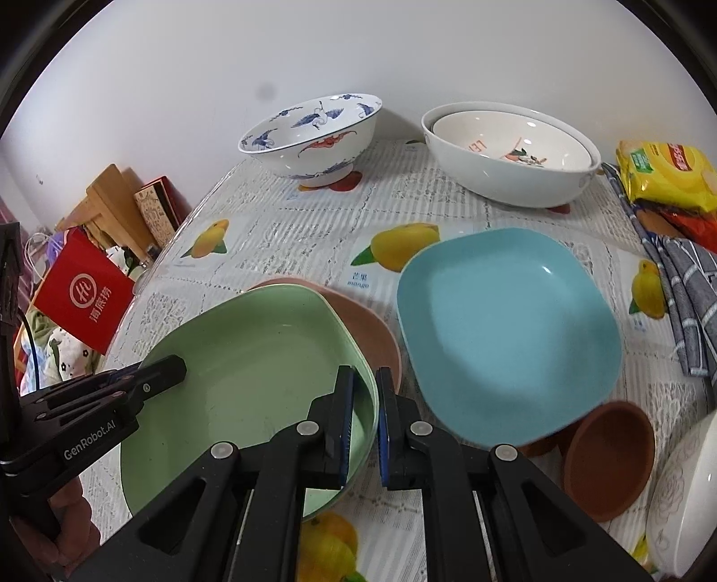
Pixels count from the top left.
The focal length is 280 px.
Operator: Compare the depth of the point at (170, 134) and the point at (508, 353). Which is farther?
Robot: point at (170, 134)
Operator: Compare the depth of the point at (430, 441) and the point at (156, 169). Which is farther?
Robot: point at (156, 169)
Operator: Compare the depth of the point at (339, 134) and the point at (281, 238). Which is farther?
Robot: point at (281, 238)
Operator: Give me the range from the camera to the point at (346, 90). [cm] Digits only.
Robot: 30.7
